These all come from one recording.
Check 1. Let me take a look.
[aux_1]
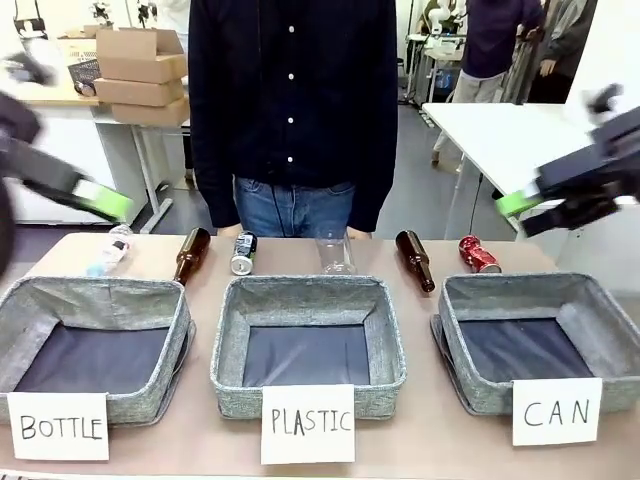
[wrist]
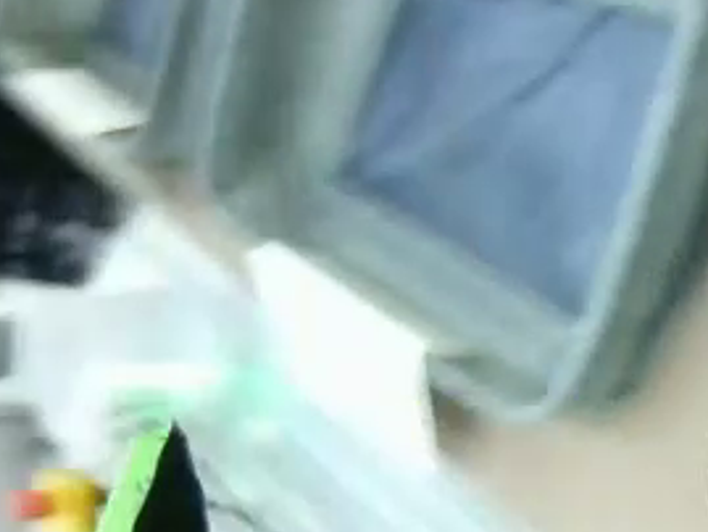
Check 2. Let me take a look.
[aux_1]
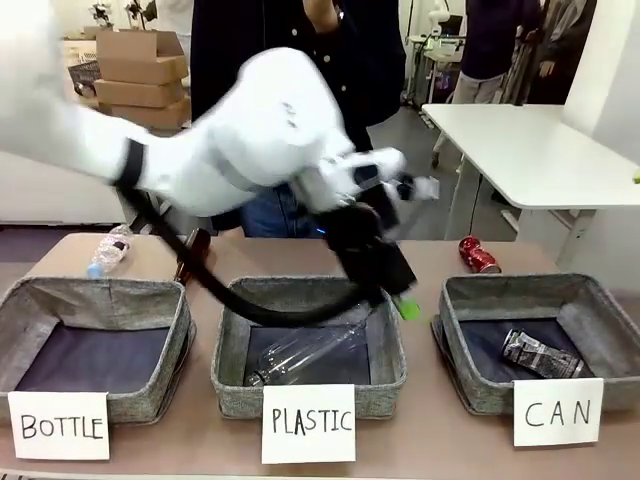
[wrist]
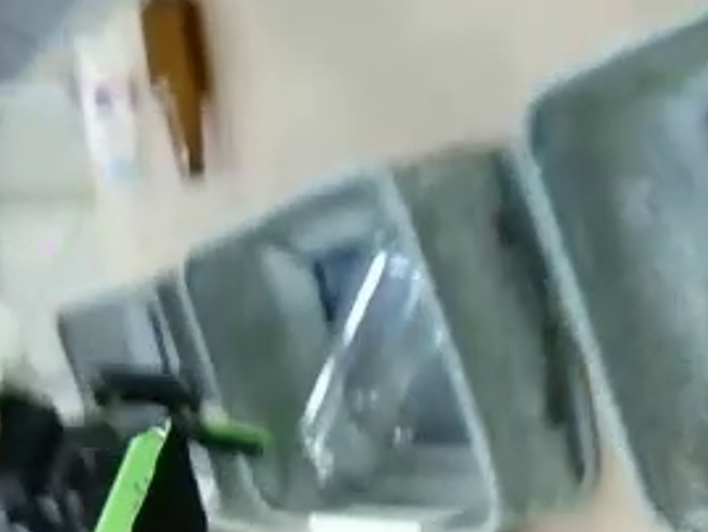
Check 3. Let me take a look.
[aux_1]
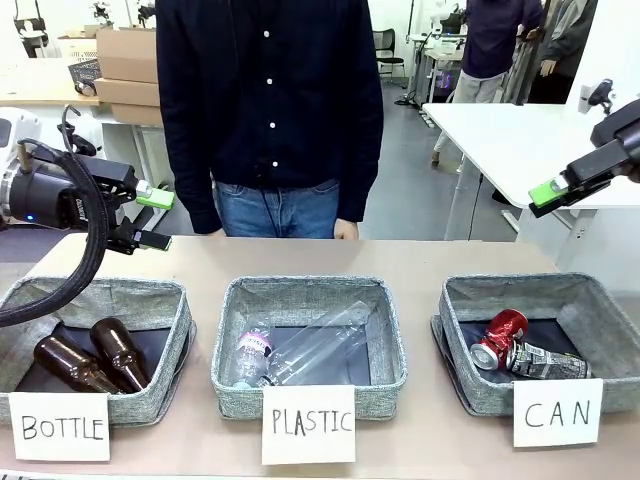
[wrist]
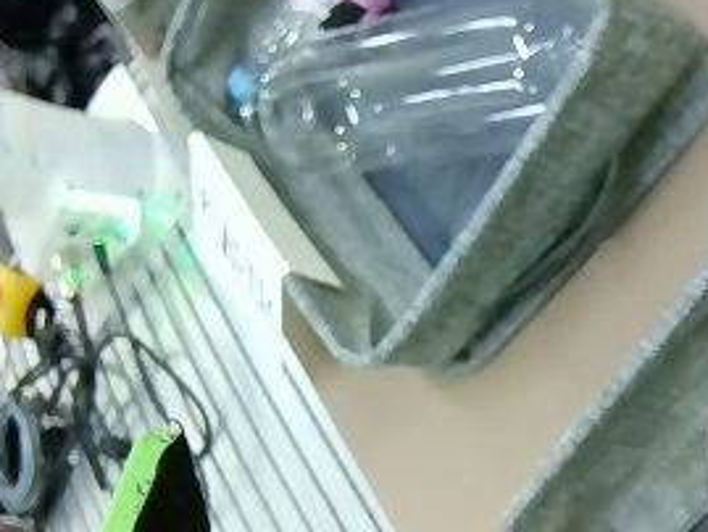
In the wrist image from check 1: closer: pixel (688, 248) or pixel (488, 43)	pixel (688, 248)
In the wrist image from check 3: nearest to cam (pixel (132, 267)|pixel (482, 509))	pixel (482, 509)
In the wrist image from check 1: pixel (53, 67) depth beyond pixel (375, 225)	22.9 cm
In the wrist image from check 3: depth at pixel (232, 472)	84.5 cm
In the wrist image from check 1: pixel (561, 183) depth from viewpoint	49.7 cm
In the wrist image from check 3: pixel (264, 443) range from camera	82.5 cm
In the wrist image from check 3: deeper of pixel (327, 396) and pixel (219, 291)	pixel (219, 291)
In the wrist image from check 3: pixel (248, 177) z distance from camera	56.0 cm
